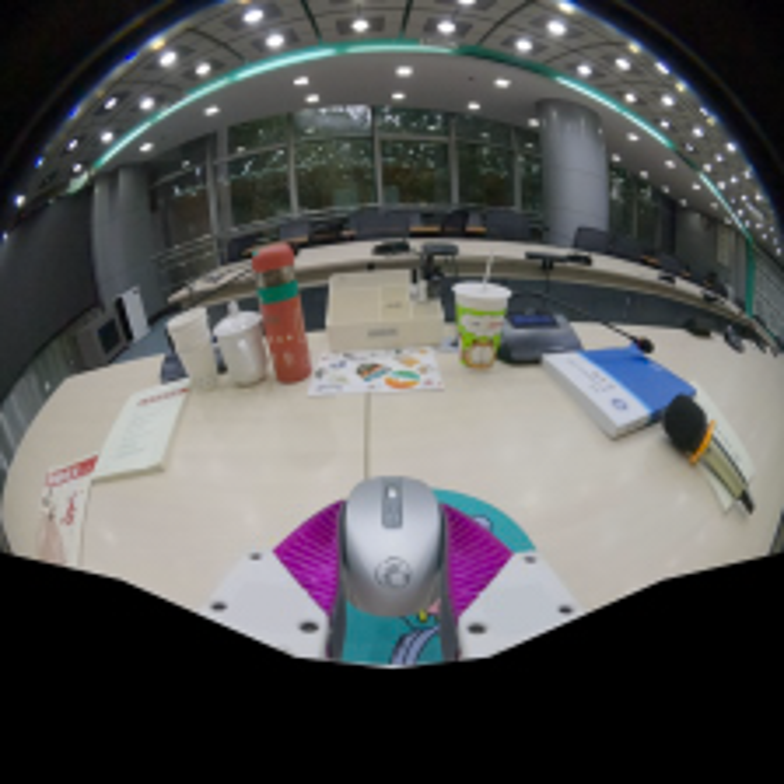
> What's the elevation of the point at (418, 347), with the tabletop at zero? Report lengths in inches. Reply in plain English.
It's 0 inches up.
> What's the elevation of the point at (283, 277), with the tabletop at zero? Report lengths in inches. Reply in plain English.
Its height is 7 inches.
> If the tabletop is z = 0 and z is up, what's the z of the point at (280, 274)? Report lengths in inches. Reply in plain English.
It's 7 inches up.
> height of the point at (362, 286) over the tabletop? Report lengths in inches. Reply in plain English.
It's 4 inches up.
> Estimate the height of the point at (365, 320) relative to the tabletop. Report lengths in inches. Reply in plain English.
It's 2 inches up.
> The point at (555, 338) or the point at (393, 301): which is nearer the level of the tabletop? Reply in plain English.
The point at (555, 338) is lower.
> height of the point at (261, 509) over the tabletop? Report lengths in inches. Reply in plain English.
It's 0 inches up.
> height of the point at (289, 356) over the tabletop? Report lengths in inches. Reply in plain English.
Its height is 2 inches.
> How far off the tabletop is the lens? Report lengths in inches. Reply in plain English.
It's 10 inches up.
